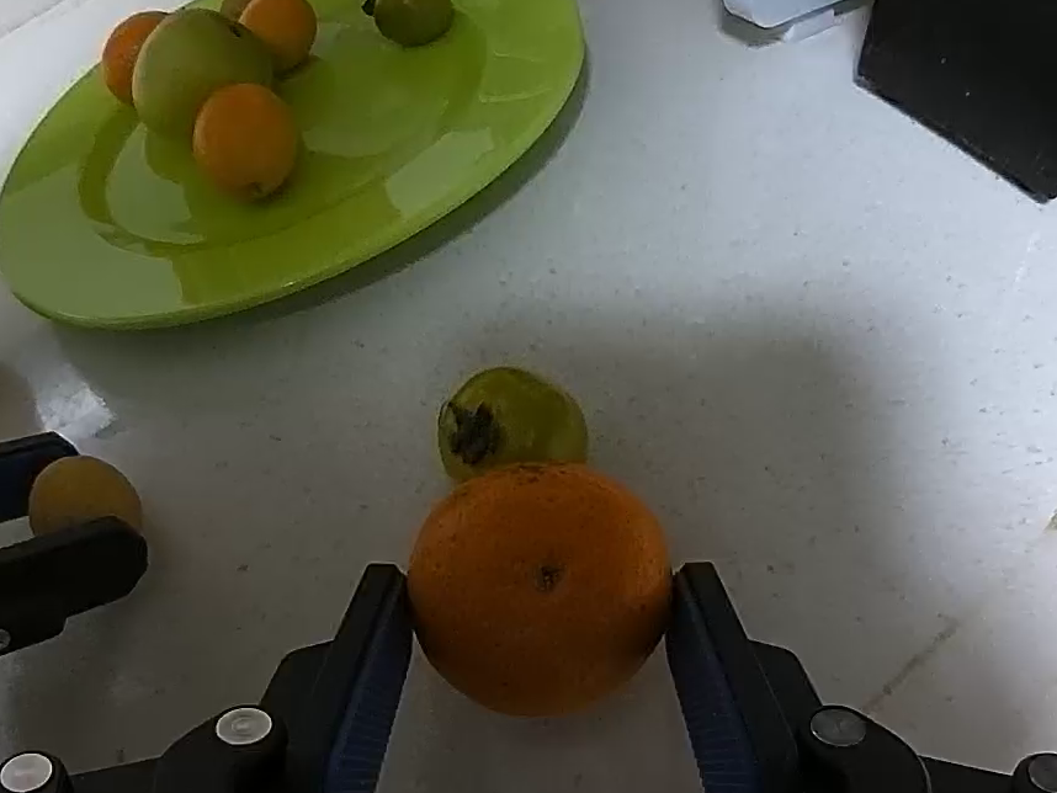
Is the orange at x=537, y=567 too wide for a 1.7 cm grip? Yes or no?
yes

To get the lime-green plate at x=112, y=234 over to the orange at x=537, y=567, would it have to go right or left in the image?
right

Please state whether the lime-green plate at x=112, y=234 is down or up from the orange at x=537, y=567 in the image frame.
up

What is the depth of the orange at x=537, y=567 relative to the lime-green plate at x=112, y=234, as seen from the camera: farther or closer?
closer

